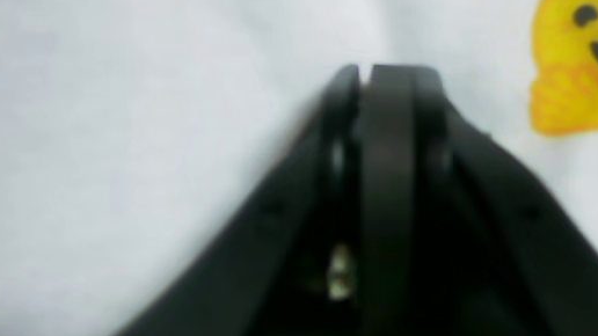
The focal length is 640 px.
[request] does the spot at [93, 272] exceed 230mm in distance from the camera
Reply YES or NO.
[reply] NO
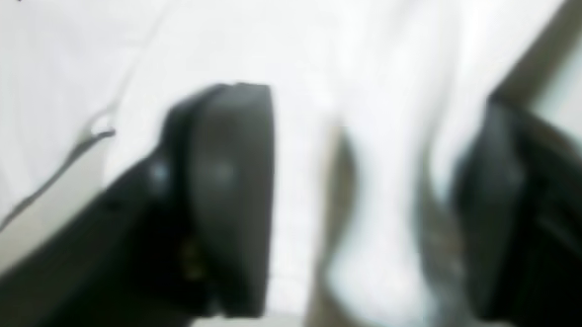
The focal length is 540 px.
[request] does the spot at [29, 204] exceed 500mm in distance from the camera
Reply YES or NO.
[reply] NO
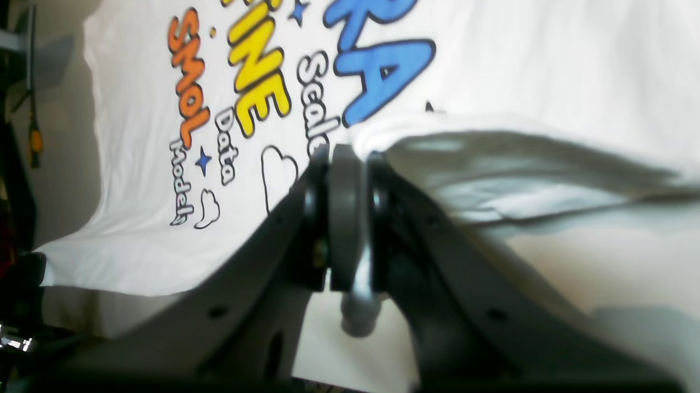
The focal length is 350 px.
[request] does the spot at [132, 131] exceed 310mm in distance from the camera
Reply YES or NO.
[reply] YES
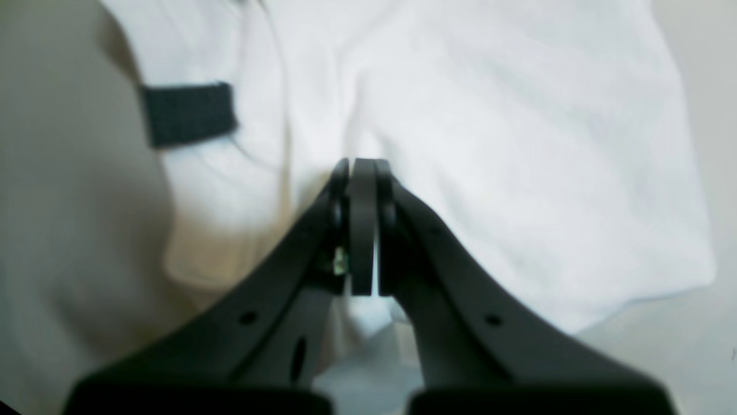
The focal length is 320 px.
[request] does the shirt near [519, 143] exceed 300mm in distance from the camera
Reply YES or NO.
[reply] NO
